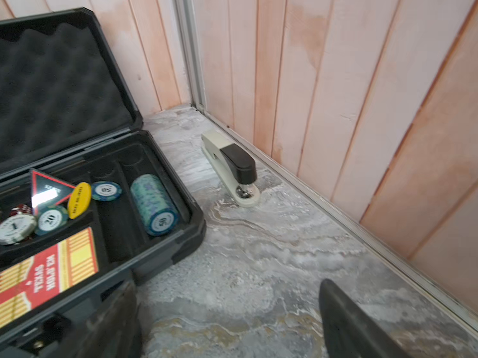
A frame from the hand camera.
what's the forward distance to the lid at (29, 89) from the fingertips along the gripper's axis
11.8 inches along the approach axis.
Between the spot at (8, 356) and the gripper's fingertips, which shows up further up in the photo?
In the photo, the gripper's fingertips appear further up.
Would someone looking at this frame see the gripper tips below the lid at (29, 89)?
Yes.
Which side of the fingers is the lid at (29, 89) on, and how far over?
Should be 12.8 inches left.
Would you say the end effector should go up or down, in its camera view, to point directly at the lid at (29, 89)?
Shift up, then it points at the lid at (29, 89).
